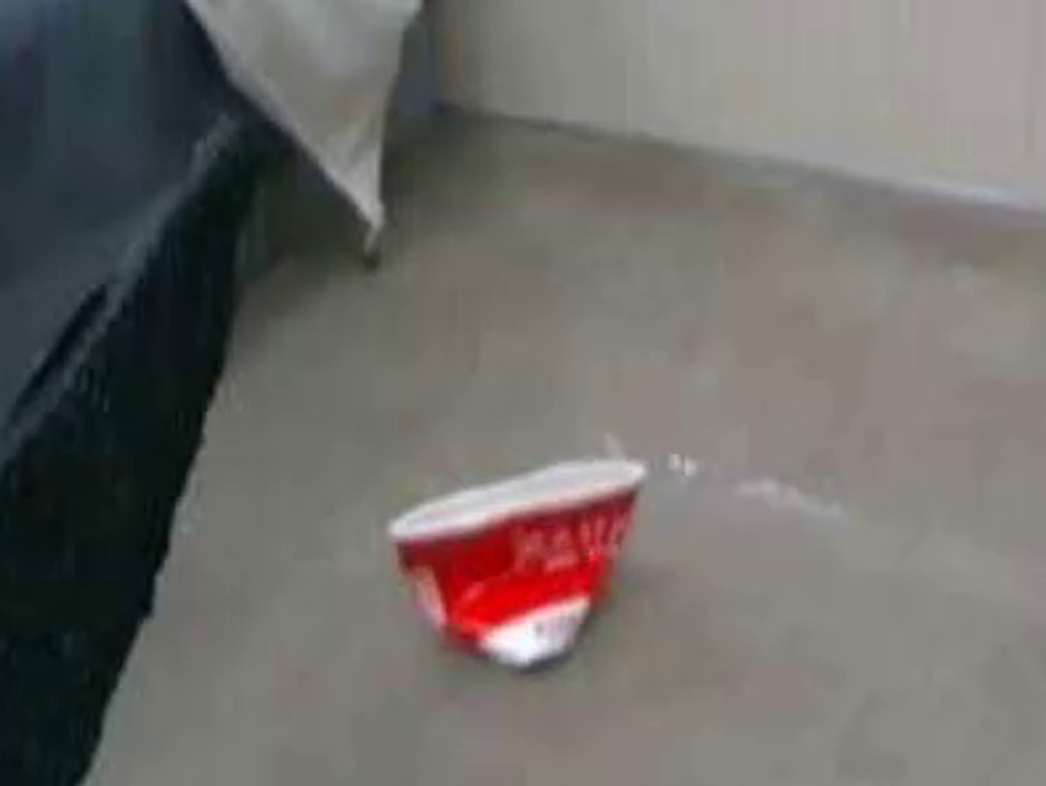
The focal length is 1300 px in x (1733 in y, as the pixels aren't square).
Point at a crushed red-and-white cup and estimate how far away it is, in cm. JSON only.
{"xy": [508, 561], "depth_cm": 82.2}
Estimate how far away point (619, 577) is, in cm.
88.9
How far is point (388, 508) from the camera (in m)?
0.951
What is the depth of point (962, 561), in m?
0.895
